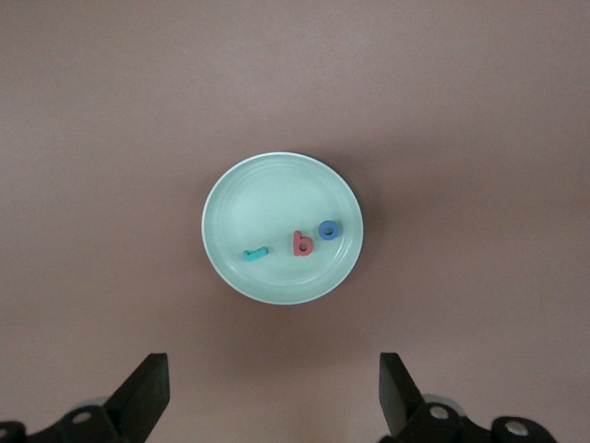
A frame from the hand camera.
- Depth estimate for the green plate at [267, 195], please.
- around 445 millimetres
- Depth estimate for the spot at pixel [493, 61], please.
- around 397 millimetres
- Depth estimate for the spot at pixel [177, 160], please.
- around 436 millimetres
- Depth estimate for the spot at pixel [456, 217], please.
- around 453 millimetres
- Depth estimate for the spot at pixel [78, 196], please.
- around 453 millimetres
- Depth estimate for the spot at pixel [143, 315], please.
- around 506 millimetres
